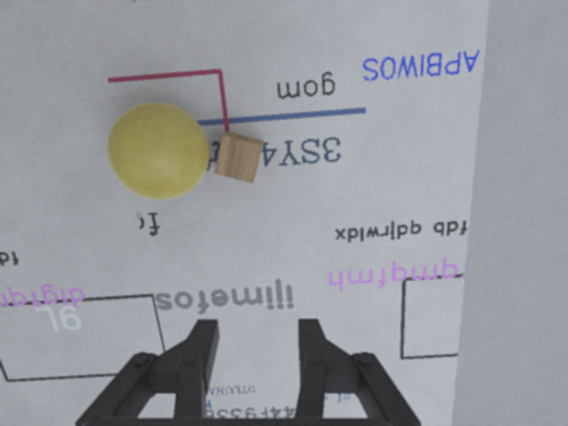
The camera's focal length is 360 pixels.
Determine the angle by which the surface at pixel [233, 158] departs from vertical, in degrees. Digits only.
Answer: 90
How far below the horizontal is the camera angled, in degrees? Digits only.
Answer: 72
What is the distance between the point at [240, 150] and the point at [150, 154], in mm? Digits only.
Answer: 61
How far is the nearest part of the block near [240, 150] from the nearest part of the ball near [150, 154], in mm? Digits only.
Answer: 5
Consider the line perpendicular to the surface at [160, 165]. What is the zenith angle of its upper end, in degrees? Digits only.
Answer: 20
